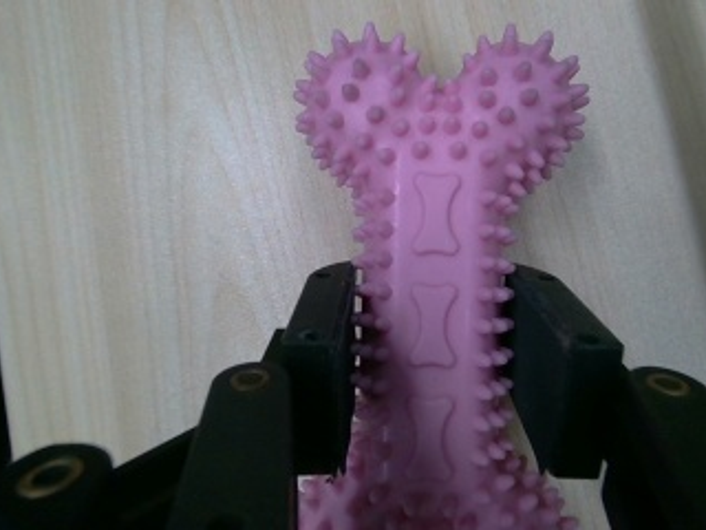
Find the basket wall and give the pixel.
I can't see the basket wall here.

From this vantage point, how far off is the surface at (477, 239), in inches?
The camera is separated from the surface at (477, 239) by 2.9 inches.

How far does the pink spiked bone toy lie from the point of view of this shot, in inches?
From the viewpoint of this photo, the pink spiked bone toy is 2.9 inches away.

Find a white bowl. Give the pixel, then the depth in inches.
There isn't a white bowl in this view.

